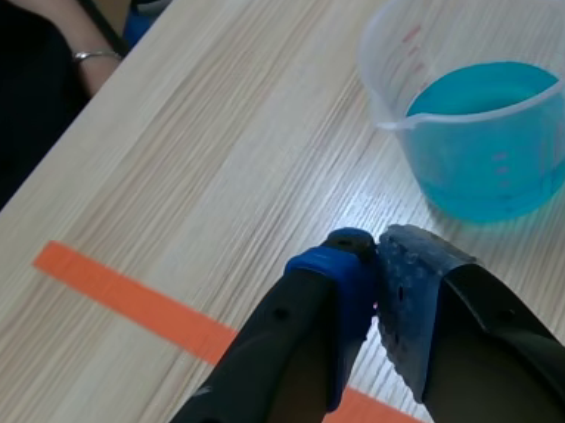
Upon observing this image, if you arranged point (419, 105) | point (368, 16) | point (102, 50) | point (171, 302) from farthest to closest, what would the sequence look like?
point (102, 50), point (368, 16), point (171, 302), point (419, 105)

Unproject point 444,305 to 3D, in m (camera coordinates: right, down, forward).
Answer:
(0.028, 0.016, 0.097)

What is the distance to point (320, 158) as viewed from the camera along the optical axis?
0.334m

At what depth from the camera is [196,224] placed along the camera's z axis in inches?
13.48

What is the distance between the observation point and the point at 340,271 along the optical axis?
0.106 metres

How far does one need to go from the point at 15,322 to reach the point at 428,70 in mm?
277

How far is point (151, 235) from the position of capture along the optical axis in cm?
35.2

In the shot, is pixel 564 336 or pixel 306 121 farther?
pixel 306 121

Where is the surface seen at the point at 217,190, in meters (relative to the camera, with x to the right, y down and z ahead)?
(-0.038, -0.012, 0.351)

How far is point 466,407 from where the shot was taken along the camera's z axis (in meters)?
0.092

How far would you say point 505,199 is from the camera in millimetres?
244

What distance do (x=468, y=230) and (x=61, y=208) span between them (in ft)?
0.871

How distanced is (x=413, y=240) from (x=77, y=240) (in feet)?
0.989

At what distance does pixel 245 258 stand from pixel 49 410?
0.129 meters

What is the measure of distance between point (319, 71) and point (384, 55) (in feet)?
0.404

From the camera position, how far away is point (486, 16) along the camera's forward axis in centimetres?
25.9

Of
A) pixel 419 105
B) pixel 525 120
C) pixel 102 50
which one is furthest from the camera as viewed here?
pixel 102 50

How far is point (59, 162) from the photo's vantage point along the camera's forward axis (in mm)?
424

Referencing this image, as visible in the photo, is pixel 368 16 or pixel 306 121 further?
pixel 368 16

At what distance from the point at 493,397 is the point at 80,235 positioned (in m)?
0.333

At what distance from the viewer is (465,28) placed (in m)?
0.266

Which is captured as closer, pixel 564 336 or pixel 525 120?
pixel 525 120

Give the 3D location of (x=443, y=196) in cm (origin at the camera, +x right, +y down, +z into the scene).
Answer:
(7.2, -0.7, 25.7)
